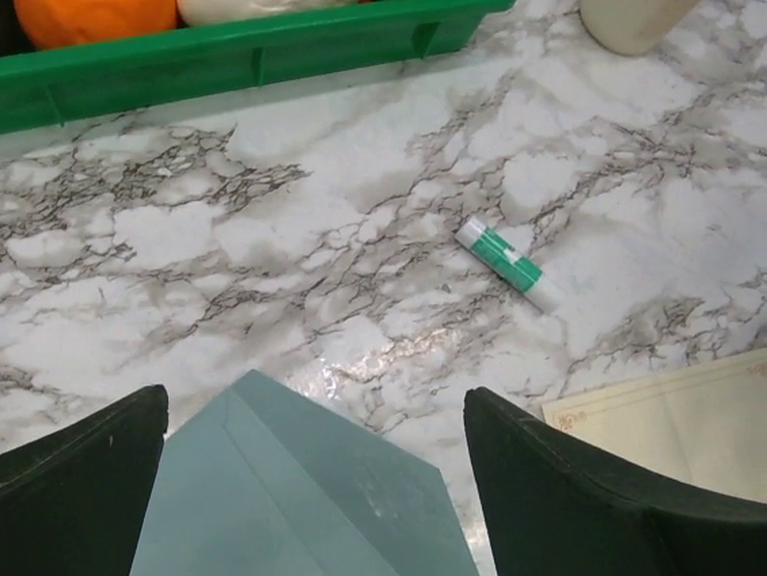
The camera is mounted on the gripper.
Where does the green-and-white glue stick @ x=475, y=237 sit laterally compared with the fingertips? In centimetres, please. right: 9.8 cm
How far must the arm move sideways so the gripper is aligned with the soap bottle? In centimetres, please. right: 23.7 cm
How far ahead, along the approach direction, is the green-and-white glue stick from the gripper fingers? In centimetres, please. about 18.9 cm
